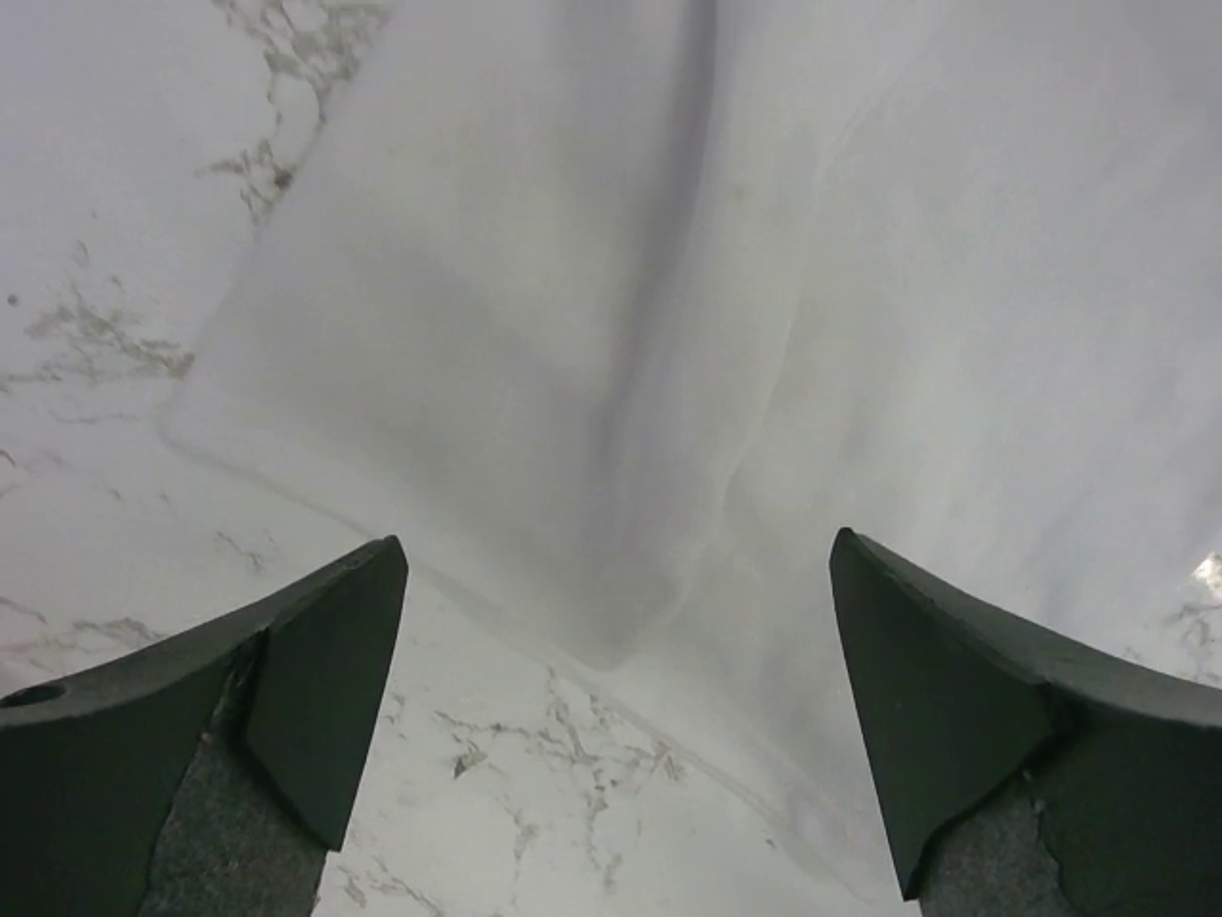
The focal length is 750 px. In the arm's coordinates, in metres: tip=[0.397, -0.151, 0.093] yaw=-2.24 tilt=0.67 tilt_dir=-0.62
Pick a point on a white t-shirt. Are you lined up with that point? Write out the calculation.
White t-shirt: at (573, 344)
Spot straight below the gripper: (627, 465)
Offset right in the image ~ -0.015 m
Offset up in the image ~ 0.037 m
Image right, in the arm's axes = (cos(yaw), sin(yaw)) = (cos(-2.24), sin(-2.24)) = (-0.620, -0.784)
Image up, in the arm's axes = (-sin(yaw), cos(yaw)) = (0.784, -0.620)
Move = offset right * image right + offset up * image up = -0.015 * (-0.620, -0.784) + 0.037 * (0.784, -0.620) = (0.038, -0.011) m
Target = tip + move = (0.397, -0.151) + (0.038, -0.011) = (0.435, -0.162) m
Distance to move = sqrt(0.038**2 + (-0.011)**2) = 0.040 m
Lined up (within 0.02 m)? 0.040 >= 0.02, so no
